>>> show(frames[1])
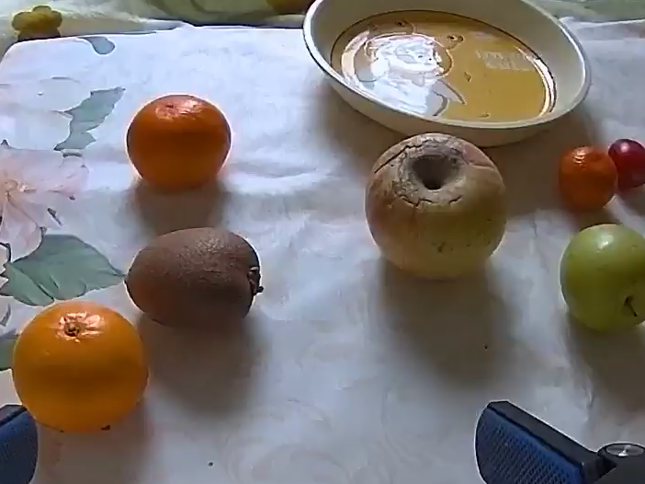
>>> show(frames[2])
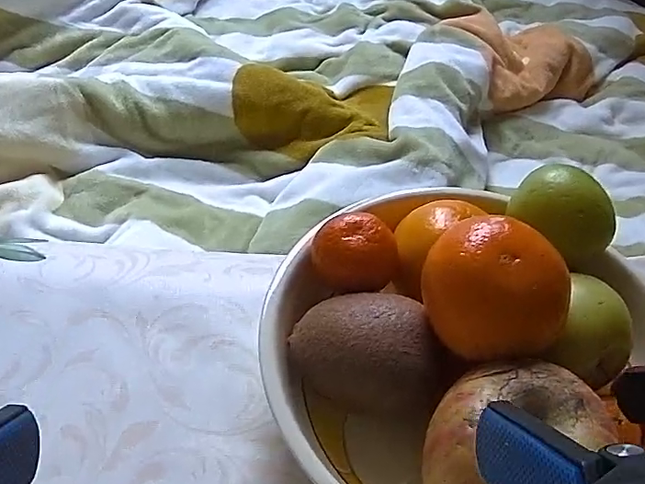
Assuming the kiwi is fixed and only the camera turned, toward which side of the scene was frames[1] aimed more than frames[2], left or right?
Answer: right
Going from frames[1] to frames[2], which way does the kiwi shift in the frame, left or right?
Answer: right
